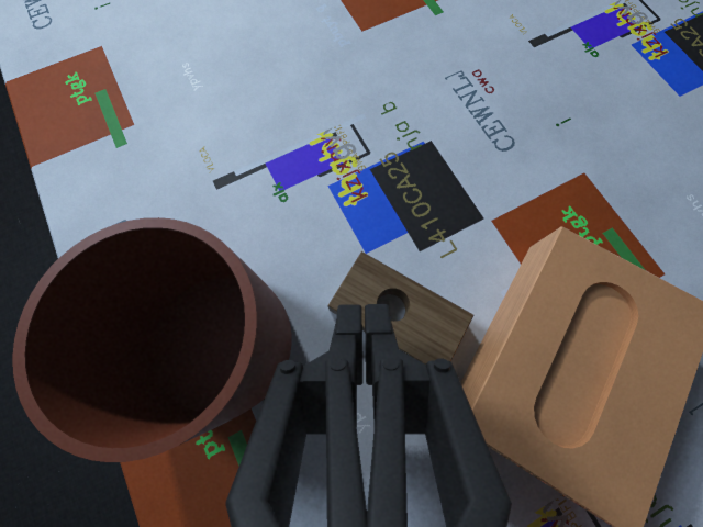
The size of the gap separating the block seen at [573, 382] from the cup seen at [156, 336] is 8 centimeters.
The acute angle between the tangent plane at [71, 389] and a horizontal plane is 90°.
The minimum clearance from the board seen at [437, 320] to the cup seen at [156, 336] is 2 centimeters.
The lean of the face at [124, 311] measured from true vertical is 1°.
